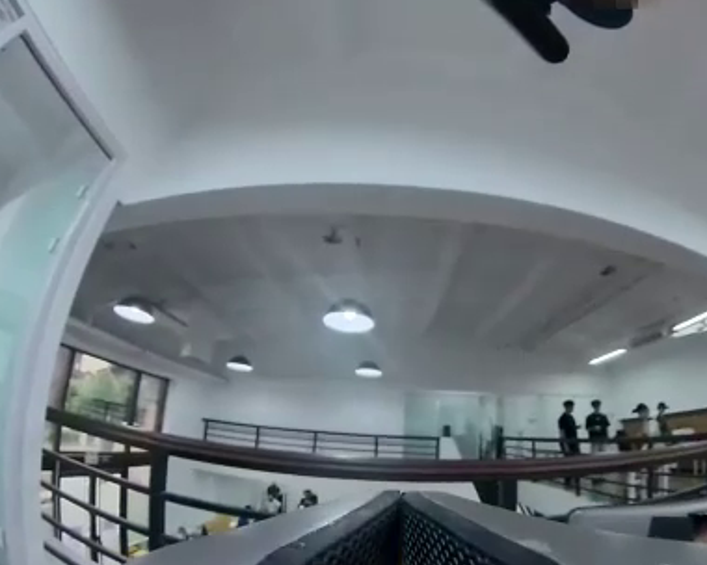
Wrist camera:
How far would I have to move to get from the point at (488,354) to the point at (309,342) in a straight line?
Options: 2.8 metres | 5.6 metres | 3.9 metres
3.9 metres
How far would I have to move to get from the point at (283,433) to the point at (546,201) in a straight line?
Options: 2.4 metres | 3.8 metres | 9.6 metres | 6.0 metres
6.0 metres
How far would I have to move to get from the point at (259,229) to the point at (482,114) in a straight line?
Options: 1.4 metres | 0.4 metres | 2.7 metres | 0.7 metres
2.7 metres
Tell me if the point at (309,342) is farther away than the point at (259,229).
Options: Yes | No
Yes
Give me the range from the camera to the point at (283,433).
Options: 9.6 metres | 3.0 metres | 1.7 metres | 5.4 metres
5.4 metres
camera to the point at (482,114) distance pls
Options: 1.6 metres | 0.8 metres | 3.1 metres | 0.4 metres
1.6 metres
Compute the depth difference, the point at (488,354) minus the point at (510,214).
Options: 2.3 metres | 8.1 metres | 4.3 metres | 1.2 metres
4.3 metres
